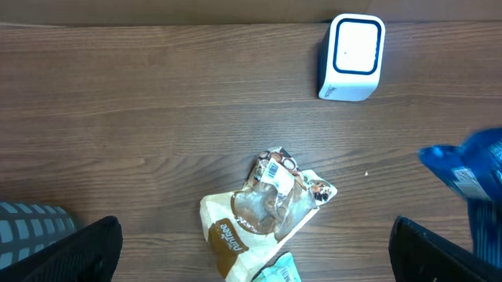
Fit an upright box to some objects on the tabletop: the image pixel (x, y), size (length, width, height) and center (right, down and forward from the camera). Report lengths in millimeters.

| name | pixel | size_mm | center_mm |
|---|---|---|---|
| white cube device | [351, 52] | [114, 91, 91] | [162, -132, 430] |

